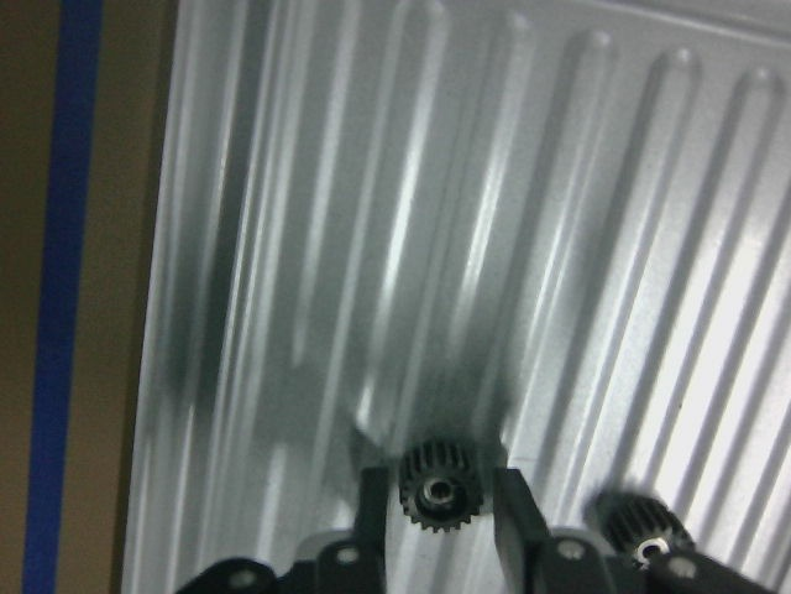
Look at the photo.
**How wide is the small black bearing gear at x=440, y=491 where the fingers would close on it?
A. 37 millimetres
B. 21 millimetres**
B

